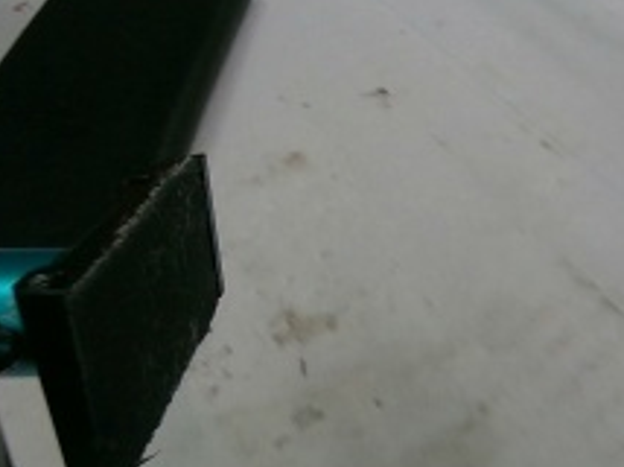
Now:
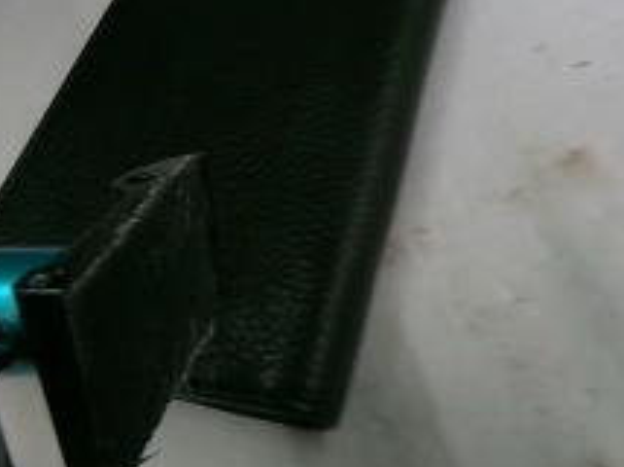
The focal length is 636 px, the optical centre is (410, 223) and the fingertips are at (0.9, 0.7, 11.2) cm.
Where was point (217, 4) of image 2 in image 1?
[60, 79]
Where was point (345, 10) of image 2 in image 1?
[148, 77]
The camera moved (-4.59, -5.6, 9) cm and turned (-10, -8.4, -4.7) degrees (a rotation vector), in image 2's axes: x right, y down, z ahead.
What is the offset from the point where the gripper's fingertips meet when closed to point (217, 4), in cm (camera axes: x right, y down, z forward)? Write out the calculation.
Match in image 1: (60, 79)
Lens distortion: small
Without the rotation = (60, 79) rotated by (10, 8.4, 4.7) degrees = (174, -55)
Disparity in y = -55 - 4 = -59 px
Pixels from centre = -55 - 223 = -278 px
Depth = (focal length * move down - pixels from centre * move ahead) / disparity = (636 * (-5.6) - (-278) * 9) / (-59) = (-3561.6 - (-2502)) / (-59) = -1059.6 / (-59) = 18.0 cm
Right of the camera = (x - centre x) * depth / focal length = (217 - 410) * 18.0 / 636 = -5.5 cm
Down from the camera = (y - centre y) * depth / focal length = (4 - 223) * 18.0 / 636 = -6.2 cm
Offset = (right, down, depth) - fingertips = (-5.5, -6.2, 18.0) - (0.9, 0.7, 11.2) = (-6.4, -6.9, 6.8) cm
Is that point where the fingertips would close? no
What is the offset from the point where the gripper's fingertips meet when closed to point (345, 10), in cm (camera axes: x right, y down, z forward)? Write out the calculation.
Match in image 1: (148, 77)
Lens distortion: small
Without the rotation = (148, 77) rotated by (10, 8.4, 4.7) degrees = (257, -54)
Disparity in x = 257 - 345 = -88 px
Pixels from centre = 257 - 410 = -153 px
Depth = (focal length * move right - pixels from centre * move ahead) / disparity = (636 * (-4.59) - (-153) * 9) / (-88) = (-2919.24 - (-1377)) / (-88) = -1542.24 / (-88) = 17.5 cm
Right of the camera = (x - centre x) * depth / focal length = (345 - 410) * 17.5 / 636 = -1.8 cm
Down from the camera = (y - centre y) * depth / focal length = (10 - 223) * 17.5 / 636 = -5.9 cm
Offset = (right, down, depth) - fingertips = (-1.8, -5.9, 17.5) - (0.9, 0.7, 11.2) = (-2.7, -6.6, 6.3) cm
Is that point where the fingertips would close? no
